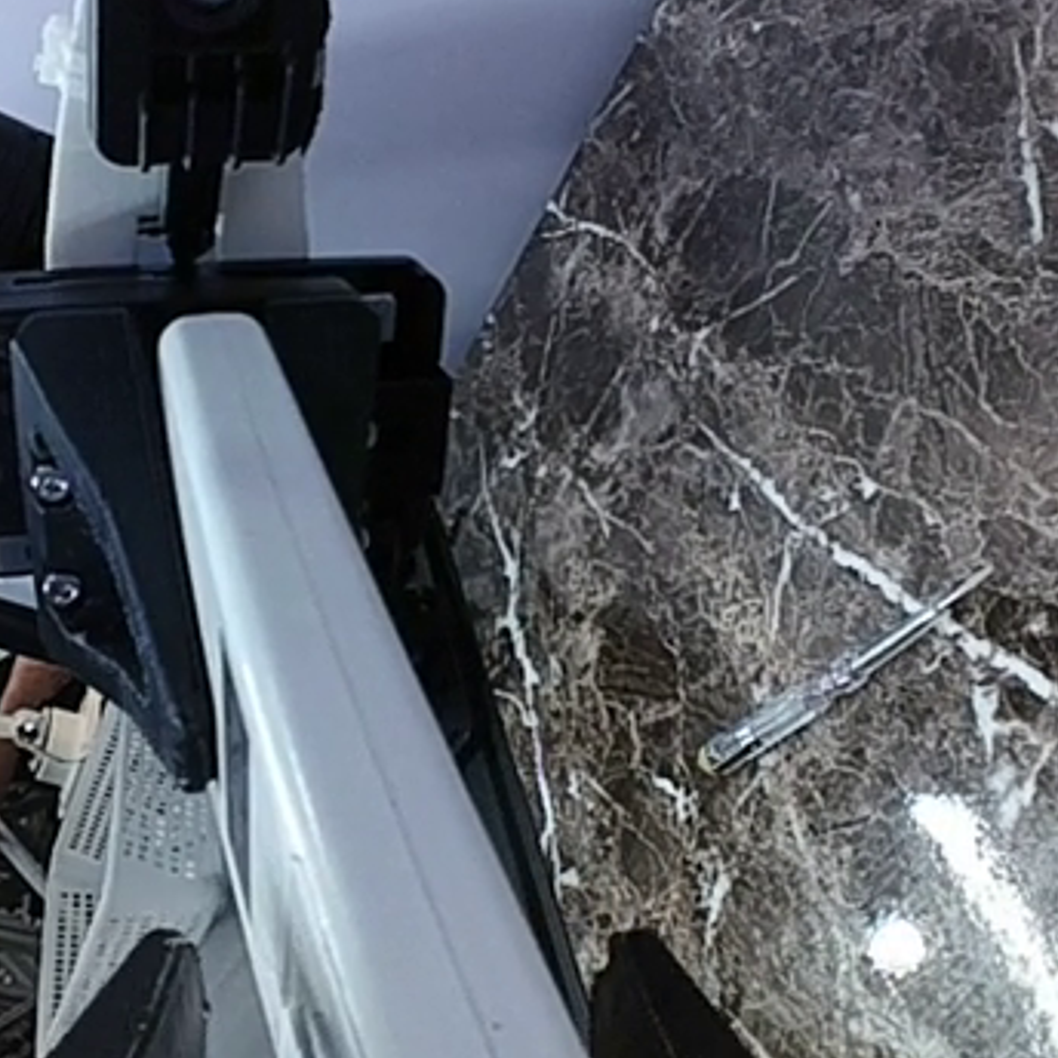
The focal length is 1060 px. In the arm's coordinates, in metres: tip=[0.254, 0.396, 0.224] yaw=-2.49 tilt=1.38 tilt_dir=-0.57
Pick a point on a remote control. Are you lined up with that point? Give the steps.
Remote control: at (336, 782)
Going straight down, the gripper lands at: (401, 980)
Error right in the image ~ 0.018 m (as if seen from straight overhead; perspective puts the point's pixel left of the landing spot)
Error up in the image ~ 0.011 m
Image right, in the arm's axes = (cos(yaw), sin(yaw)) = (cos(-2.49), sin(-2.49)) = (-0.795, -0.606)
Image up, in the arm's axes = (-sin(yaw), cos(yaw)) = (0.606, -0.795)
Move = error right * image right + error up * image up = 0.018 * (-0.795, -0.606) + 0.011 * (0.606, -0.795) = (-0.008, -0.020) m
Goal = tip + move = (0.254, 0.396) + (-0.008, -0.020) = (0.246, 0.376) m
Length of the move = sqrt((-0.008)**2 + (-0.020)**2) = 0.022 m
Lined up (within 0.02 m)? 0.022 >= 0.02, so no
